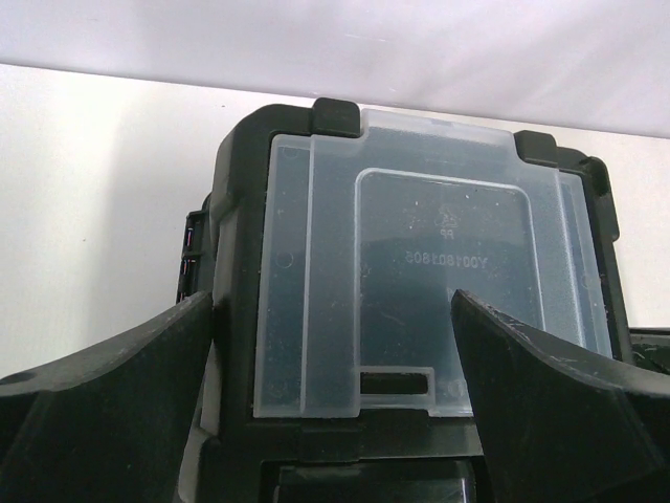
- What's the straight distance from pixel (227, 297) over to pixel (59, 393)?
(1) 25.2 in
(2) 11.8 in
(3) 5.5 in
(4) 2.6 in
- 4
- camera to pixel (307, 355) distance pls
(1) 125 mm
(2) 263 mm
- 1
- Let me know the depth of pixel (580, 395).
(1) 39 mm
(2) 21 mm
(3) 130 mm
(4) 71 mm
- 4
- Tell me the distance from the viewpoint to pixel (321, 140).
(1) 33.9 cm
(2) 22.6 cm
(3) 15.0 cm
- 3
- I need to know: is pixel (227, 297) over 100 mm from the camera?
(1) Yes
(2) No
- 1
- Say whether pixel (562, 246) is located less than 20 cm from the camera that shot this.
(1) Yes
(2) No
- 1
